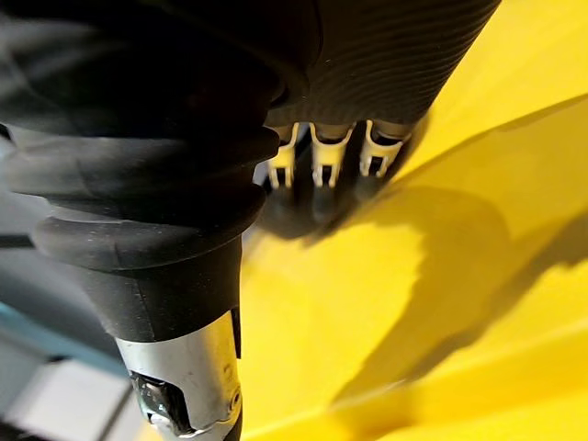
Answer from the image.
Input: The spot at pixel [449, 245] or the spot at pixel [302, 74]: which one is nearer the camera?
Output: The spot at pixel [302, 74].
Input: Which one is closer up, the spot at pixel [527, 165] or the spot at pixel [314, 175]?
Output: The spot at pixel [527, 165].
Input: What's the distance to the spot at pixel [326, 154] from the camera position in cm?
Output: Around 13 cm.
